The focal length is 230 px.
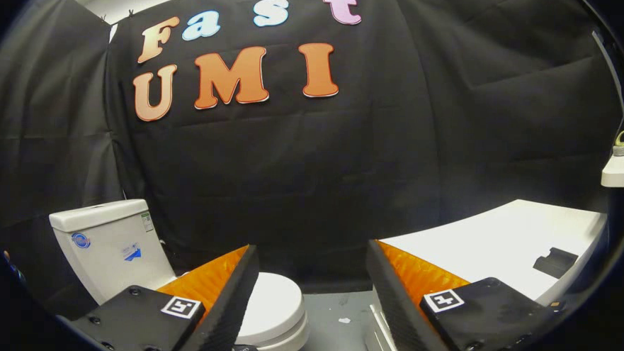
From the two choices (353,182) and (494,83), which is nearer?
(494,83)

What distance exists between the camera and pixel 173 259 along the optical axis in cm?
120.6

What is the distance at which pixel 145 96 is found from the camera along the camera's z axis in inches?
40.11

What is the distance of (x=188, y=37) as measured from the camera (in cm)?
97.6

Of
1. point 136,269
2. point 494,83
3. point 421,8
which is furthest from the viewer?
point 421,8

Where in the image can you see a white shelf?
(623, 174)

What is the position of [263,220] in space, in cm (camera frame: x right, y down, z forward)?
(-23.5, 25.5, 110.7)

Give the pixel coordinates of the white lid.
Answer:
[275,305]

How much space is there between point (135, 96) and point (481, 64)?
1.837 meters

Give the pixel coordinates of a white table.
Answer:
(489, 248)

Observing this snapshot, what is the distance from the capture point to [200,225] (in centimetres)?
113.6

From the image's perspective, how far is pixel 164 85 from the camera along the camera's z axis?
39.62 inches

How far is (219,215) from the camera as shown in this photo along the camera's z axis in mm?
1116

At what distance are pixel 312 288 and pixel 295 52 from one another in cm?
140.0

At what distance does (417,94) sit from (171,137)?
129.4 centimetres

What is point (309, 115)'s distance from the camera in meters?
1.043

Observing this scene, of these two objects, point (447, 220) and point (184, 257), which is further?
point (184, 257)

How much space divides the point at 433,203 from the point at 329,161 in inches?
23.37

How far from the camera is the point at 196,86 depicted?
1.008 m

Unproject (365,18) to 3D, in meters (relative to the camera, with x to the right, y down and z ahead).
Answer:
(0.301, -0.971, 0.964)
